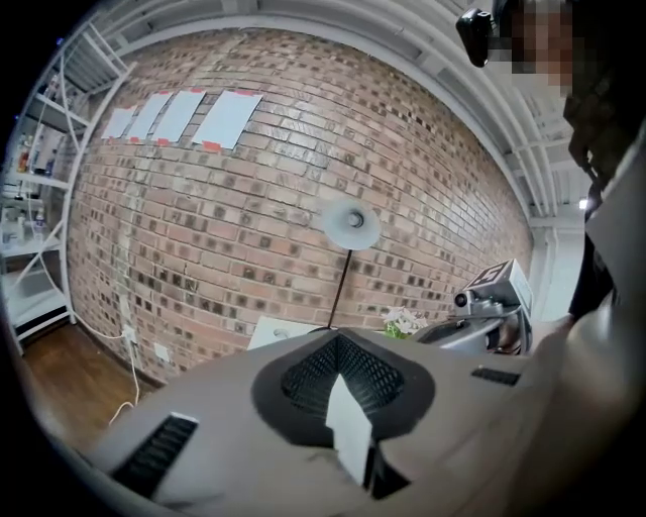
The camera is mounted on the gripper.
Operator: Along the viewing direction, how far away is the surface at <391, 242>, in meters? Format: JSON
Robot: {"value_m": 0.651}
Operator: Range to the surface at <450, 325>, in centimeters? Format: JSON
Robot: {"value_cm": 14.5}
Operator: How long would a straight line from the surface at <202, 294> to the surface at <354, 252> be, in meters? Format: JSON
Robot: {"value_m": 0.625}
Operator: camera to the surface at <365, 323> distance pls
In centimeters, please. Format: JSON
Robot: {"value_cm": 66.0}
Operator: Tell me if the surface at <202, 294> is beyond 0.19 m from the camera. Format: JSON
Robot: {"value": true}
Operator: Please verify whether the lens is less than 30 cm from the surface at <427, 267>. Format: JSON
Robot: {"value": false}
